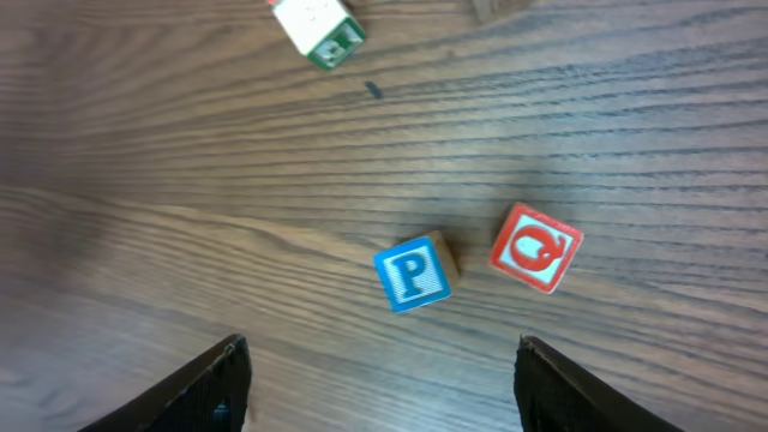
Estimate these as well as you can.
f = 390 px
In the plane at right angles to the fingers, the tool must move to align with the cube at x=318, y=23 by 0.031 meters to the left and 0.077 meters up.
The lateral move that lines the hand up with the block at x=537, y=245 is 0.065 meters to the right.
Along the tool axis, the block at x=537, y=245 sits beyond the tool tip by 0.070 meters.
